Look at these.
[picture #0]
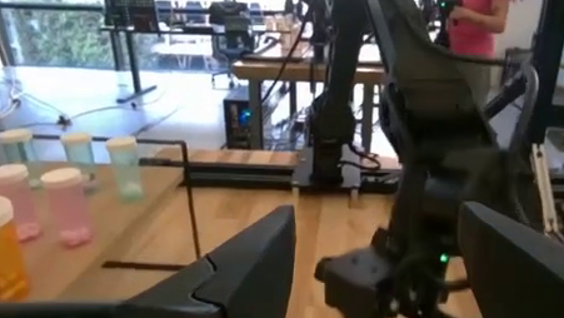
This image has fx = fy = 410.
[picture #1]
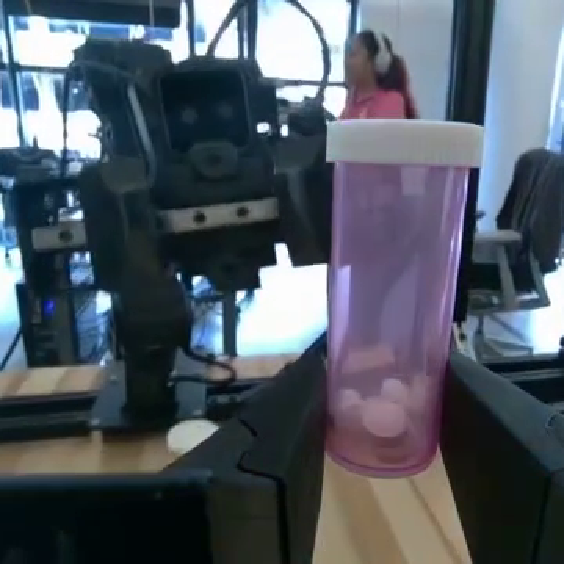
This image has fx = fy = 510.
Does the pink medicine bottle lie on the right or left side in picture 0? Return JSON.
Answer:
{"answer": "left"}
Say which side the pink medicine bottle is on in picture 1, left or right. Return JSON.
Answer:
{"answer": "right"}
